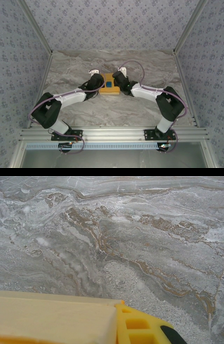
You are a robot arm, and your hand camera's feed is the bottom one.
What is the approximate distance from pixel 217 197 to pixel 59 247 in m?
0.322

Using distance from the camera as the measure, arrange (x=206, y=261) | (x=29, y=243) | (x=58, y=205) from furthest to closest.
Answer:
(x=58, y=205) → (x=29, y=243) → (x=206, y=261)

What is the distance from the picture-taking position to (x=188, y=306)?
18.7cm

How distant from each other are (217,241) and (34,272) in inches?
12.37

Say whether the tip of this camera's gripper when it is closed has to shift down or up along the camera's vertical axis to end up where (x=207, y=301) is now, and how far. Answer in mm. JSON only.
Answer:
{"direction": "down", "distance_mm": 22}

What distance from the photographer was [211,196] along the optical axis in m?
0.272

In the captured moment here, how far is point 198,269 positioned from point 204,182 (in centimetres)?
20.8

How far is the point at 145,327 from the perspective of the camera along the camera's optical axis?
73 millimetres

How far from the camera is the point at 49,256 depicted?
0.247m

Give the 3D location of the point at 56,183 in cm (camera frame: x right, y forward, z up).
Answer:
(-14.1, 34.3, 19.3)

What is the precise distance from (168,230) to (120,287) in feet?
0.446

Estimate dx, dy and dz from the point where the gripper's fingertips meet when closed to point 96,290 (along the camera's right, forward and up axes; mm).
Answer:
(-26, 117, -12)

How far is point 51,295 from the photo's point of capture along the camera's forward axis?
20.9cm

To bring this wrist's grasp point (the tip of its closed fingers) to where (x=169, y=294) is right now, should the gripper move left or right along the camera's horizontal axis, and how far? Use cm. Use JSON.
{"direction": "right", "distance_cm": 8.1}

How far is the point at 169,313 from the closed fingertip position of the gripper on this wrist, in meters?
0.126

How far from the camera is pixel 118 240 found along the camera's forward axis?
0.247m

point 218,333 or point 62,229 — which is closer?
point 218,333

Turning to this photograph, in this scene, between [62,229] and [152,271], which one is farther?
[62,229]

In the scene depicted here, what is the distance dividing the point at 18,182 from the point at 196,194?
43.9 cm

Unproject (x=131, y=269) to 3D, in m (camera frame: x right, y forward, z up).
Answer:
(0.032, 0.220, -0.015)

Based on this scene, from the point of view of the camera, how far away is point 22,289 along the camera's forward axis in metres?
0.223

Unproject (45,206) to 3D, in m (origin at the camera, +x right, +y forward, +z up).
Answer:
(-0.151, 0.308, 0.122)

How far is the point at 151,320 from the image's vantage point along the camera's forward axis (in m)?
0.071

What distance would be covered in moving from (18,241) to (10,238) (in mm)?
21

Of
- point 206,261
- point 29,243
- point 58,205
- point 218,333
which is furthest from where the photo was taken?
point 58,205

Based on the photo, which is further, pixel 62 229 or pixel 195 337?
pixel 62 229

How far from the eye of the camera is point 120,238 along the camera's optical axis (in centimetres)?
24.8
